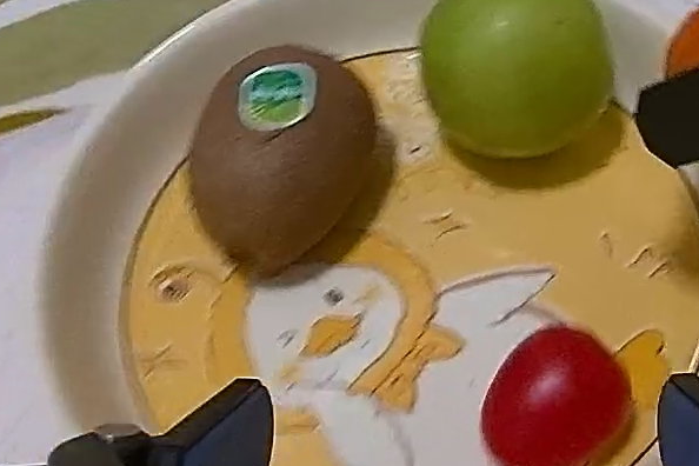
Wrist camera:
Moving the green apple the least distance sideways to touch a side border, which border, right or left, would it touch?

right

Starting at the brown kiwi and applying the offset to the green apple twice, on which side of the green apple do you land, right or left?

right

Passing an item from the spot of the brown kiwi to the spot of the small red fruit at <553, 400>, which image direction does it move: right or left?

right

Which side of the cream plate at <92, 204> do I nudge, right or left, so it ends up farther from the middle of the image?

right

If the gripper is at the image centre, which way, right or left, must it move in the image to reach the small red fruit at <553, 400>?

right

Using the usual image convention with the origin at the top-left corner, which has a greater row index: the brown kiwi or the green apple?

the brown kiwi

